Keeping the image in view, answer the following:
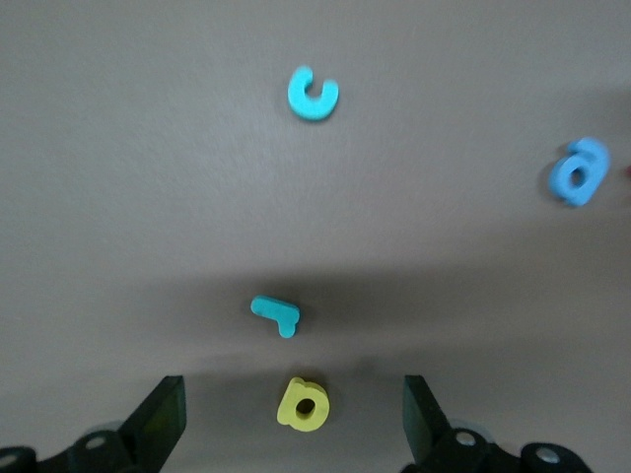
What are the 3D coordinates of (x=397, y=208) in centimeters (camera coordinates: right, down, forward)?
(4.2, -1.7, 20.4)

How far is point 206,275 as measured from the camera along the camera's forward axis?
0.197 metres

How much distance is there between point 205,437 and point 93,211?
0.131 metres

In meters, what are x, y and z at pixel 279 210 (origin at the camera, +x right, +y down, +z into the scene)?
(-0.020, -0.016, 0.198)

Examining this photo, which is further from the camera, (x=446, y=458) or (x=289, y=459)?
(x=289, y=459)

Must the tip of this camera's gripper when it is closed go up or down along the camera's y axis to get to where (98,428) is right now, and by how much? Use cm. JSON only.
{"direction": "down", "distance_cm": 3.5}

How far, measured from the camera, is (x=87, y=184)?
18.8cm

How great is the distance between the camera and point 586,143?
0.204m

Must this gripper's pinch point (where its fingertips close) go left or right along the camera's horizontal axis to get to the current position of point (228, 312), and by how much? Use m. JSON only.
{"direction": "left", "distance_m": 0.037}

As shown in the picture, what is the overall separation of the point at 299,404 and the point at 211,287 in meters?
0.079

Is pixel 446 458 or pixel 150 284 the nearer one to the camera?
pixel 446 458

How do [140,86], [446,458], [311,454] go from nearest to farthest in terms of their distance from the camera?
[446,458] → [140,86] → [311,454]

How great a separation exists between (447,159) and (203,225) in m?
0.133

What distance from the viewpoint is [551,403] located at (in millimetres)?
220

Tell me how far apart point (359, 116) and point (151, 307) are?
146mm

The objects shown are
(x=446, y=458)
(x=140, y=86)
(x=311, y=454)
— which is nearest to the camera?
(x=446, y=458)

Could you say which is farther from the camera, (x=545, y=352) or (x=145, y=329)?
(x=545, y=352)

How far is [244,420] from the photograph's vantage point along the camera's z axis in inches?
8.02

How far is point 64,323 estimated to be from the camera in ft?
0.629

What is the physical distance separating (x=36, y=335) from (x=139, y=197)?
0.087 metres

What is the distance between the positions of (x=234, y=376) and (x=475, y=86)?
20.2 centimetres

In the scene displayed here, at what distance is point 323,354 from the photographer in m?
0.205

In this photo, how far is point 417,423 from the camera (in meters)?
0.127

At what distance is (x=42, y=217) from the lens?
188 millimetres

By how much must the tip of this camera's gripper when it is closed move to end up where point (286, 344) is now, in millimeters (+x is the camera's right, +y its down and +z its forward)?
(-7, -7, 39)

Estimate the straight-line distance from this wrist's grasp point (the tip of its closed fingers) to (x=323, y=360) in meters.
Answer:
0.043

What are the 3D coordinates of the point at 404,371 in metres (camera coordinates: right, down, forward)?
(0.048, 0.072, 0.210)
